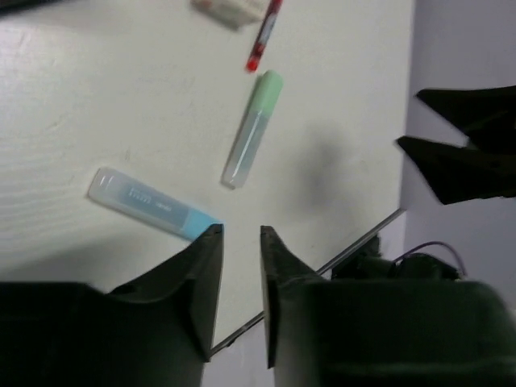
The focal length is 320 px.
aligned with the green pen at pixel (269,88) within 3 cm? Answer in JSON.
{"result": false}
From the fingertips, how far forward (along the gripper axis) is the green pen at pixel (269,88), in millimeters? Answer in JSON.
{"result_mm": 190}
